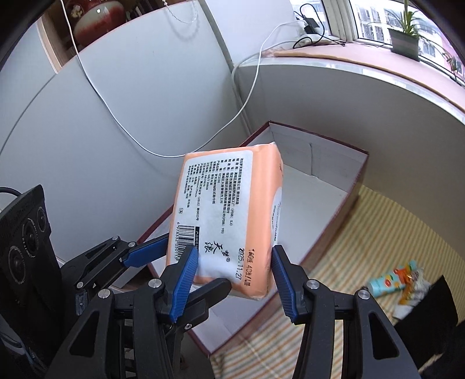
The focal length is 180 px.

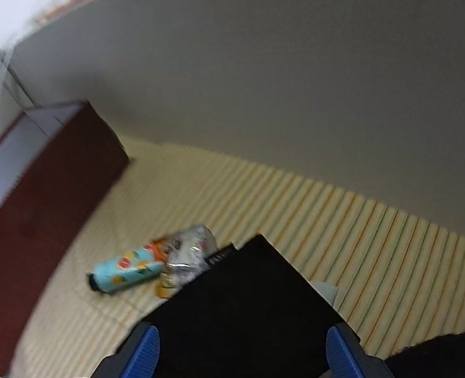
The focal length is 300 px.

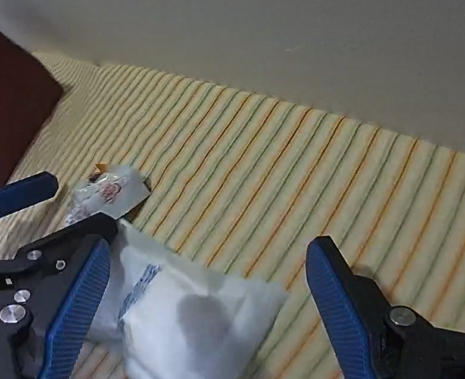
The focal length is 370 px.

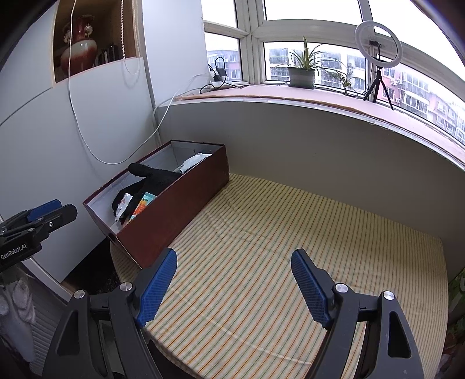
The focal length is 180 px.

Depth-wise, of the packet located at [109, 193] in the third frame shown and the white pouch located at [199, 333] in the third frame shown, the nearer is the white pouch.
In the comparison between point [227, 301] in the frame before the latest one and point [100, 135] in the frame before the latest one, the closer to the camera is point [227, 301] in the frame before the latest one.
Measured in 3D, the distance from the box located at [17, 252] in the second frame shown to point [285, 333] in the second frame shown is 25.2 centimetres.
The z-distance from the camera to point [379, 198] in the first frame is 24.0 centimetres.
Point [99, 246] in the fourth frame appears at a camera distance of 49.8 centimetres.
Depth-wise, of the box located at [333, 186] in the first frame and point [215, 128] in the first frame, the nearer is the box located at [333, 186] in the first frame.
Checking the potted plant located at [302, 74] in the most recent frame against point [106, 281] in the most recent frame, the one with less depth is point [106, 281] in the most recent frame.
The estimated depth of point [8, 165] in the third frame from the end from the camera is 35.6 centimetres.
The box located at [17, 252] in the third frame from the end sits 23.2 centimetres from the camera.
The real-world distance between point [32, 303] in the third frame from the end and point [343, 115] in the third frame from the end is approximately 33.3 centimetres.
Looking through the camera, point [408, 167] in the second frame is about 18.4 centimetres away.
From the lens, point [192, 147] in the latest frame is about 45.7 centimetres away.
